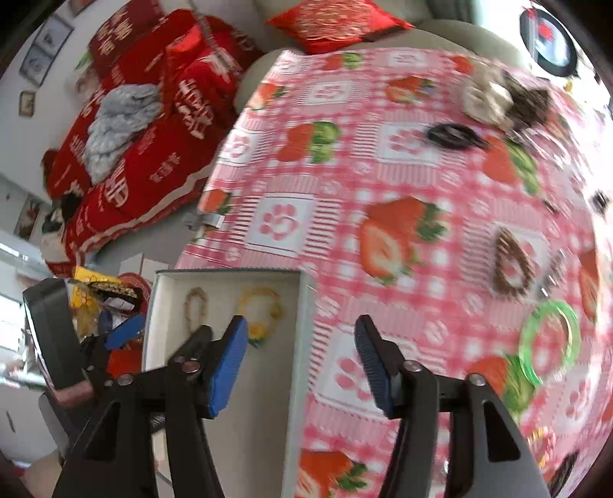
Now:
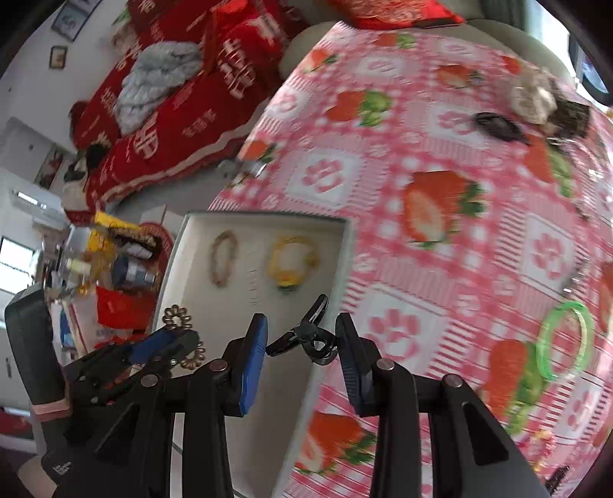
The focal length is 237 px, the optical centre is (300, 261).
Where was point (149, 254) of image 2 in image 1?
[132, 306]
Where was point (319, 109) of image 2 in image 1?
[270, 150]
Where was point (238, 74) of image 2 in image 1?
[196, 115]
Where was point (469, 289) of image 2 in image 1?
[436, 316]
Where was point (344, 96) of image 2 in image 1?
[294, 132]
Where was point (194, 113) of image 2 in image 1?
[159, 158]
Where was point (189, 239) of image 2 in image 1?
[161, 300]
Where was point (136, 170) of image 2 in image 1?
[110, 219]
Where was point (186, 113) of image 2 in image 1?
[152, 158]
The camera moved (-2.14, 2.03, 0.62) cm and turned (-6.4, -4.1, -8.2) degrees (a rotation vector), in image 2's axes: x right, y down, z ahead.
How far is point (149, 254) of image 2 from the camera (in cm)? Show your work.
In image 1: (132, 306)
Lens distortion: too large to triangulate
Depth by eye ~ 64.2 cm
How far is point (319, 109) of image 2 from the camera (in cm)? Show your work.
In image 1: (270, 150)
Lens distortion: too large to triangulate
Depth by eye ~ 28.0 cm
